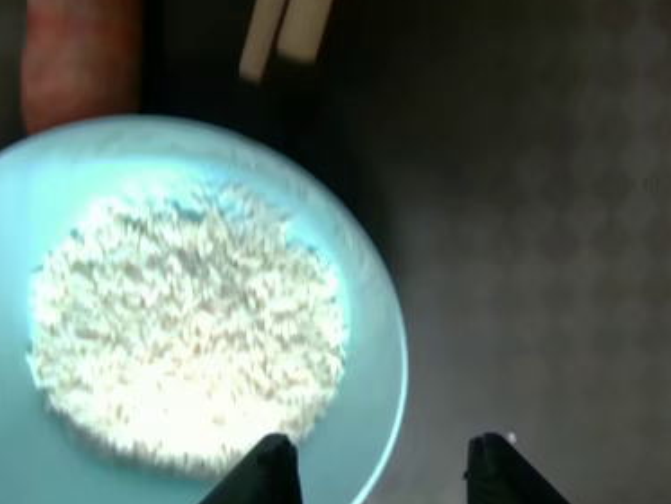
depth of the orange carrot near (76, 24)
Answer in centimetres. Round it. Answer: 15 centimetres
Is distance camera to the surface at (254, 378) smaller than 7 centimetres? Yes or no? Answer: No
need distance the brown tray near (643, 204) to the orange carrot near (76, 24)
Answer in centimetres. Round it. Answer: 17 centimetres
closer one? the surface at (166, 63) / the surface at (540, 459) Answer: The surface at (166, 63)
What is the distance between the camera and the brown tray near (643, 204)? Answer in centimetres. Round it. Answer: 18 centimetres
